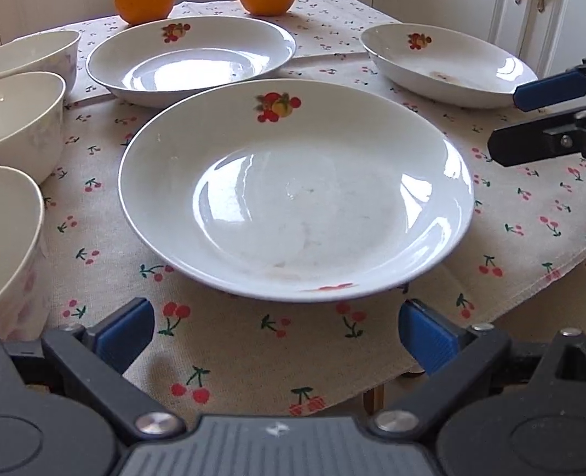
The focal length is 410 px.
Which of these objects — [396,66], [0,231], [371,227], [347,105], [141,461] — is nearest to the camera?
[141,461]

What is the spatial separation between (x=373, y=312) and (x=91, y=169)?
19.2 cm

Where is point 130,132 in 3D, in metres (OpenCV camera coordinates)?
(-0.118, -0.075, 0.273)

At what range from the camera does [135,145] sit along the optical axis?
0.202m

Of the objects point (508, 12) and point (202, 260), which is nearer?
point (202, 260)

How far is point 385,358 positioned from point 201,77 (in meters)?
0.281

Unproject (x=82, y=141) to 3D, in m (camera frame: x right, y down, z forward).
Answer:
(-0.151, -0.067, 0.260)

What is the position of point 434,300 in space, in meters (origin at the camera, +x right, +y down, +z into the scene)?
(0.065, 0.029, 0.180)

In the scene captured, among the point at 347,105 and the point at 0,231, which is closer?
the point at 0,231

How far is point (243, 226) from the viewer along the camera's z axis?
0.660ft

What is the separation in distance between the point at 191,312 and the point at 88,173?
128 mm

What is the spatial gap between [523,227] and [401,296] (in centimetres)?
10.3

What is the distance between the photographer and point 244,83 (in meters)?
0.258

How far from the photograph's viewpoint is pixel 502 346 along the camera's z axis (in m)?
0.083

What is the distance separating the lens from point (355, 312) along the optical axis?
0.175 metres

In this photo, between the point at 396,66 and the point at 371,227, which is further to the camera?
the point at 396,66

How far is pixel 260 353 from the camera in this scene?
159mm

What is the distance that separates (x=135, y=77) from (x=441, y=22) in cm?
99.6

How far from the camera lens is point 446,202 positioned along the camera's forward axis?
0.645 ft

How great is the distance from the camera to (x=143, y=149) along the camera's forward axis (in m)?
0.205

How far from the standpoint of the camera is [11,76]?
0.225m

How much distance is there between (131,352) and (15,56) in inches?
13.16

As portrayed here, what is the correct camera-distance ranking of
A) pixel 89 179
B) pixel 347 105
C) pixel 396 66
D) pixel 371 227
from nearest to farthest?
1. pixel 371 227
2. pixel 89 179
3. pixel 347 105
4. pixel 396 66
